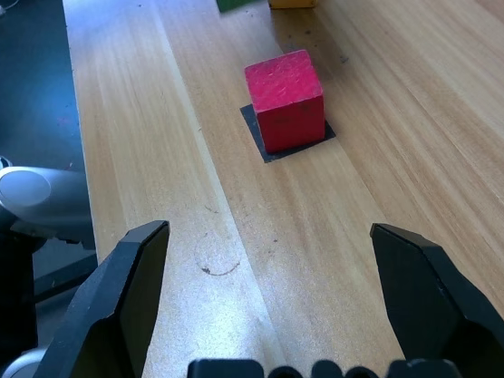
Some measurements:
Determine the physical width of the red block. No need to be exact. approx. 4 centimetres
